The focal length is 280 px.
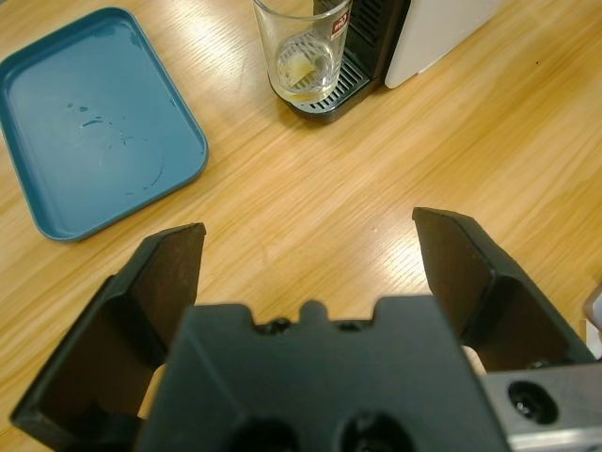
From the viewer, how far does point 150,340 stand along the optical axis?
0.08 m

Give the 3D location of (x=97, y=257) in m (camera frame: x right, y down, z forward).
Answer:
(-0.190, 0.012, 0.252)

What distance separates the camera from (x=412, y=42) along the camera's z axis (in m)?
0.24

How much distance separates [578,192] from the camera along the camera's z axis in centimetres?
27.1

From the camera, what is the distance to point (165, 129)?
27.8cm

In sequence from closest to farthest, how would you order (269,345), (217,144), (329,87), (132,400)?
(269,345)
(132,400)
(329,87)
(217,144)

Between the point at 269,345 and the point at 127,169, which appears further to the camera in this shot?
the point at 127,169

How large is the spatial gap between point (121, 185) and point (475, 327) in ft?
0.99

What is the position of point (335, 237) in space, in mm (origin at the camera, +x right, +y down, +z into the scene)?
(26, -6, 259)

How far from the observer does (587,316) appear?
24.2 cm

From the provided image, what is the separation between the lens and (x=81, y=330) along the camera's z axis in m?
0.06

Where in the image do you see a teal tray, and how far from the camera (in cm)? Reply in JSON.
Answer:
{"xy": [88, 113], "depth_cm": 28.1}

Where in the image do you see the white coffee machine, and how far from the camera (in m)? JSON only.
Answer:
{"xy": [428, 28], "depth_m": 0.235}

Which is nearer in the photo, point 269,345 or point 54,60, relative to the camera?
point 269,345

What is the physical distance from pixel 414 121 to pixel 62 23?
41.6 cm

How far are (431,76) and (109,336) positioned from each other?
1.164 feet

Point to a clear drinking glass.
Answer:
[303, 52]

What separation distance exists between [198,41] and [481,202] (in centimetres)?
34.1

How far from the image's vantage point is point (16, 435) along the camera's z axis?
0.22 metres

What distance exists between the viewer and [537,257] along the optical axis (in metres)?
0.26
